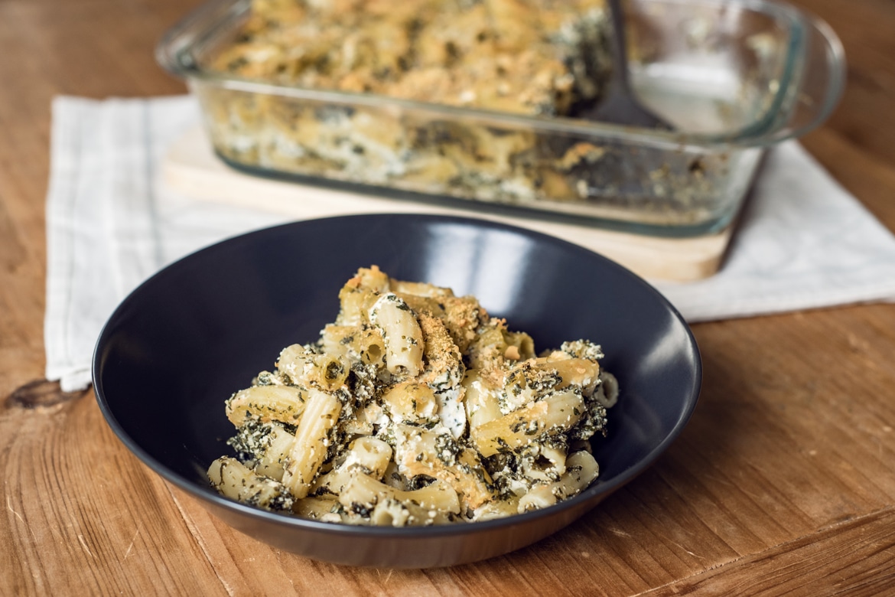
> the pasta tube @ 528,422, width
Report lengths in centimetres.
1.1 cm
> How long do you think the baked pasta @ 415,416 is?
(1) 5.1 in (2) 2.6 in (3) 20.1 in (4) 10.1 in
(1) 5.1 in
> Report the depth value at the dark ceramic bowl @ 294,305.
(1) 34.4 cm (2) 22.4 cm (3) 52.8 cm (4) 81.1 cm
(3) 52.8 cm
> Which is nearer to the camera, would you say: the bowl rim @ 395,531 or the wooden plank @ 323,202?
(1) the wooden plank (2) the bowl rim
(2) the bowl rim
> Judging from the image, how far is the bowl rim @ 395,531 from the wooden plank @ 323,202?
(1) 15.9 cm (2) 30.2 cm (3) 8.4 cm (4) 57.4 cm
(2) 30.2 cm
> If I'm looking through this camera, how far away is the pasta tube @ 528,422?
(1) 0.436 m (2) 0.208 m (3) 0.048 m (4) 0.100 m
(1) 0.436 m
